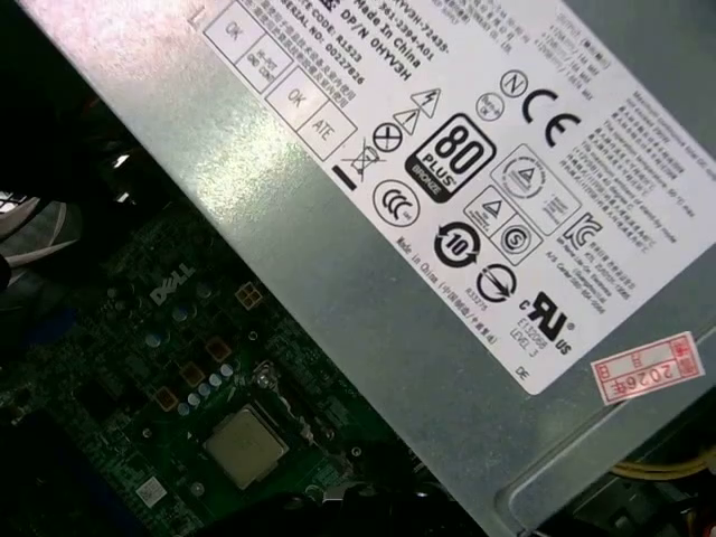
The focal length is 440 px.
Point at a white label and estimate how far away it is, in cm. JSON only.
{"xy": [526, 173], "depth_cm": 6.7}
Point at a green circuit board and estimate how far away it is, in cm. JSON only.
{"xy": [177, 347], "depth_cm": 22.0}
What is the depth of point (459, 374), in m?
0.068
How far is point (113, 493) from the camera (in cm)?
22.4
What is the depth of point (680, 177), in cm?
6.5
